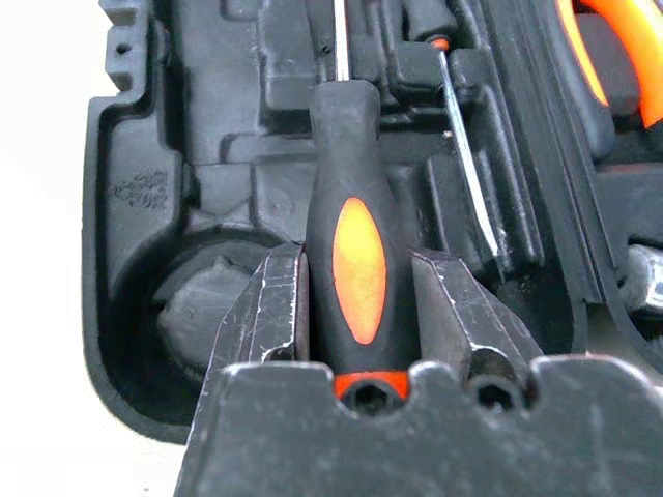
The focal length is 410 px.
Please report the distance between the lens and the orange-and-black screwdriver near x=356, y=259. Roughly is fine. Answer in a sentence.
The orange-and-black screwdriver near x=356, y=259 sits about 9 cm away.
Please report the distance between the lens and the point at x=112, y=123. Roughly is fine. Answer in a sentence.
The point at x=112, y=123 sits about 12 cm away.
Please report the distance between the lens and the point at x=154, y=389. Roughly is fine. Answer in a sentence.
The point at x=154, y=389 sits about 11 cm away.
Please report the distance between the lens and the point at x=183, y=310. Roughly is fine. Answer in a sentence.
The point at x=183, y=310 sits about 11 cm away.
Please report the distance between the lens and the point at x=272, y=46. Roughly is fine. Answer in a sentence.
The point at x=272, y=46 sits about 13 cm away.
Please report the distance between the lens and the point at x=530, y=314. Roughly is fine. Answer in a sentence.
The point at x=530, y=314 sits about 12 cm away.
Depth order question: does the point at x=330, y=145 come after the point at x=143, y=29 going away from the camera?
No
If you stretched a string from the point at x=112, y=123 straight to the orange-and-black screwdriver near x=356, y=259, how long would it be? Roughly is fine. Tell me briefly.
Around 9 cm, point to point.
